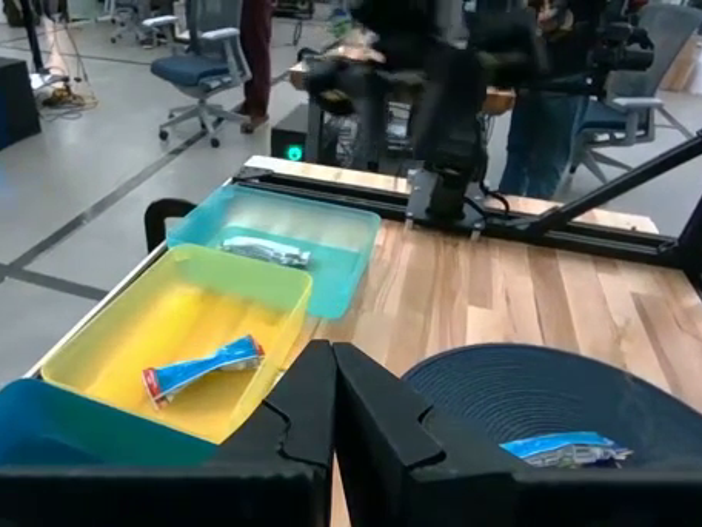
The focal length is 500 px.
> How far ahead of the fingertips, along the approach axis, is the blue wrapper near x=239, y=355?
The fingertips would draw even with the blue wrapper near x=239, y=355 after a forward move of 38.3 centimeters.
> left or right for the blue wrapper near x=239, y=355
The lateral correction needed for the blue wrapper near x=239, y=355 is to the left.
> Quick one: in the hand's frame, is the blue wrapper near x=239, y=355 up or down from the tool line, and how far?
For the arm to point straight at the blue wrapper near x=239, y=355, its up/down shift in the end effector's frame is 20.3 centimeters down.
